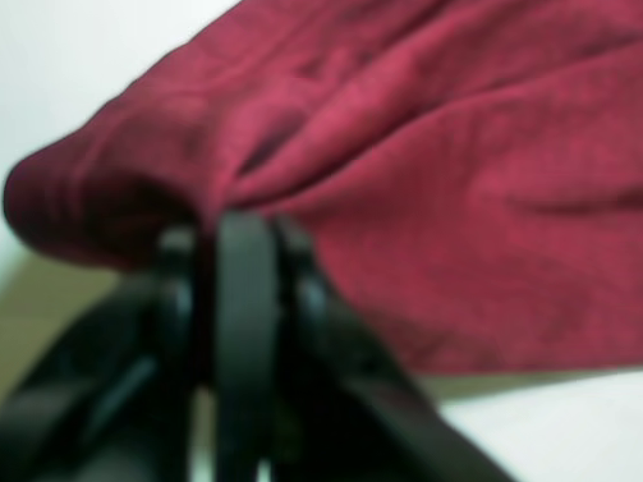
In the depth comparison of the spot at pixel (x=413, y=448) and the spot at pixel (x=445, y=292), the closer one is the spot at pixel (x=413, y=448).
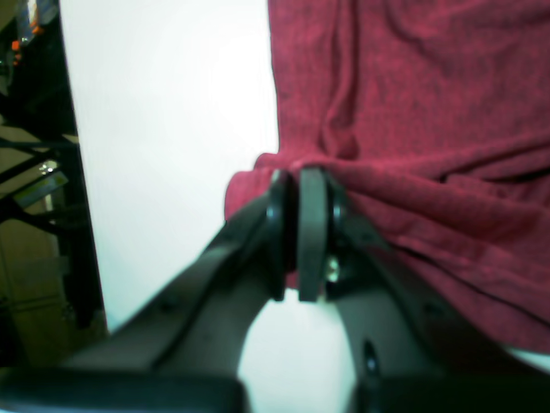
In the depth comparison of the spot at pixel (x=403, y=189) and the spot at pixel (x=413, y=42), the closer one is the spot at pixel (x=403, y=189).
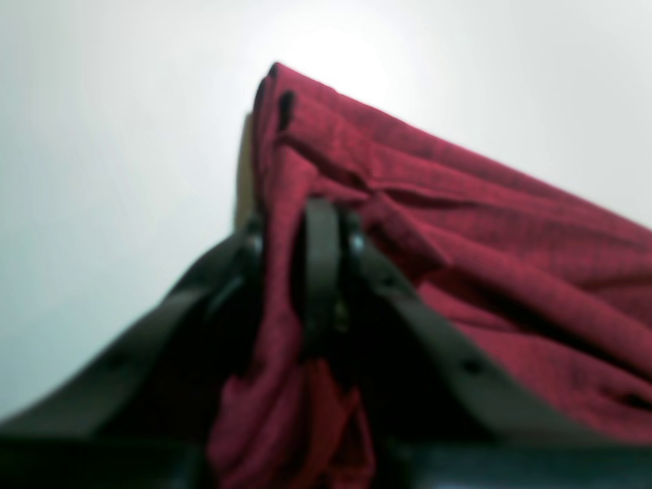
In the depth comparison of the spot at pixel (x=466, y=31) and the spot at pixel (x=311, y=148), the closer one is the spot at pixel (x=311, y=148).
